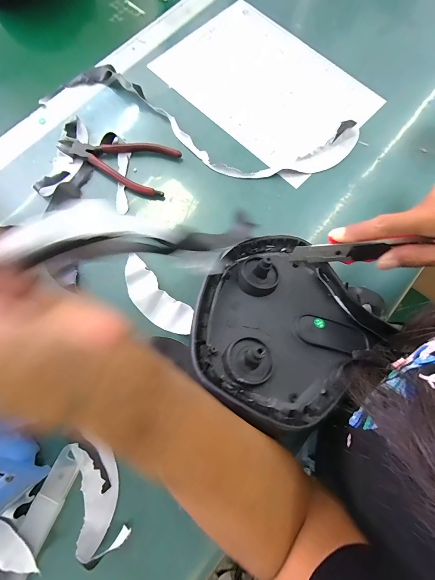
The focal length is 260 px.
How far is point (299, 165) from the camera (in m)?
0.350
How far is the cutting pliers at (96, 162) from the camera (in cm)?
34.8
